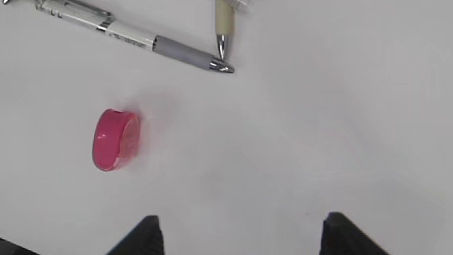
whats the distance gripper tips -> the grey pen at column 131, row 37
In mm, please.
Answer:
~189 mm
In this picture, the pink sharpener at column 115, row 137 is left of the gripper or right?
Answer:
left
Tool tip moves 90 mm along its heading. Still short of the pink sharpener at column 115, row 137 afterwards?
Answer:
yes
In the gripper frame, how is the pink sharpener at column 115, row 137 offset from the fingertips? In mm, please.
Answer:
left 78 mm, down 29 mm, forward 136 mm
